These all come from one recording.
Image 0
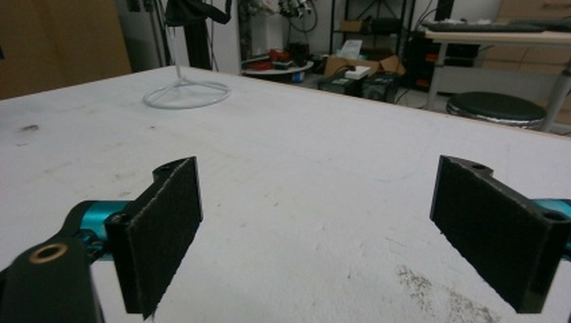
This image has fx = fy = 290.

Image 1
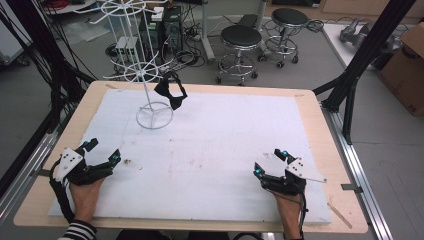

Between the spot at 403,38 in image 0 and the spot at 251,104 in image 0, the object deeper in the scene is the spot at 403,38 in image 0.
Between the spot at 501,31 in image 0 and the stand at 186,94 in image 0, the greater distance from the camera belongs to the spot at 501,31 in image 0.
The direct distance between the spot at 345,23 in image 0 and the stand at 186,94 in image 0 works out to 3.028 m.
